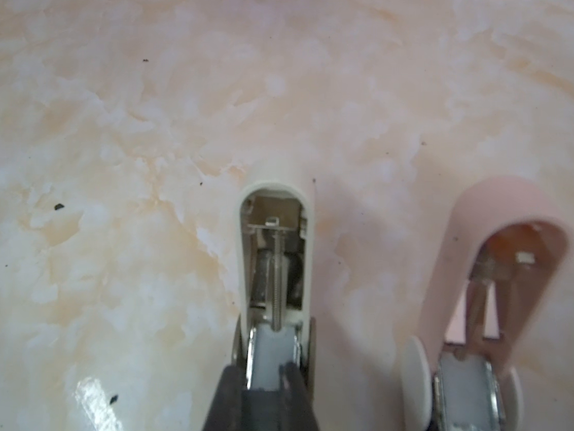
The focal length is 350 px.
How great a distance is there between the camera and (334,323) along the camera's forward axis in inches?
5.61

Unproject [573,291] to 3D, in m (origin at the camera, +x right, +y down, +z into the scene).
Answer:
(0.109, 0.026, 0.145)

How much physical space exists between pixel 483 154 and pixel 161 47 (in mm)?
195

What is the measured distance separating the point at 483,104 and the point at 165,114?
17.0cm

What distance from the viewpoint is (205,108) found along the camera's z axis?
7.48 inches

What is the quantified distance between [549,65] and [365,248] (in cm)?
14.3

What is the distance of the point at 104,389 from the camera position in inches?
5.30

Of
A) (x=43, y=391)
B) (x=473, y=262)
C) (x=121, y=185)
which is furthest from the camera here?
(x=121, y=185)

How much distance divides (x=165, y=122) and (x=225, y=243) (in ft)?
0.260

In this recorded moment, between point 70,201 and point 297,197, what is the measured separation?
0.140m

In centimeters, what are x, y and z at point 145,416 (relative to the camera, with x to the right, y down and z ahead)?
(-5.4, 7.0, 13.1)

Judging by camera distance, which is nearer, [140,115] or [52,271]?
[52,271]

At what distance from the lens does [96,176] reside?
0.572 ft

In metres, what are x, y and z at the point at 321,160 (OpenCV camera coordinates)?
(0.016, -0.026, 0.173)

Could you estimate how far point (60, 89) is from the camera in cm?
20.2

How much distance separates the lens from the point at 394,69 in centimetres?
19.6

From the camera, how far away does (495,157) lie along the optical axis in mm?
170

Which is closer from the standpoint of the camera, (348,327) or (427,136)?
(348,327)

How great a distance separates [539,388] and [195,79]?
0.676 ft

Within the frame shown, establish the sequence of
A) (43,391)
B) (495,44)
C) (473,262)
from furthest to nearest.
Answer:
(495,44) → (43,391) → (473,262)

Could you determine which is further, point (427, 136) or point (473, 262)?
point (427, 136)

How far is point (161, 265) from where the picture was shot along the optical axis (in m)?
0.154

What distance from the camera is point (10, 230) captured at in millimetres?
163
